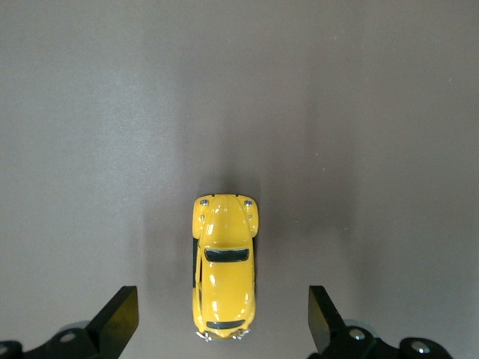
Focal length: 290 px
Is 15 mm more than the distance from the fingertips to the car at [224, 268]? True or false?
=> False
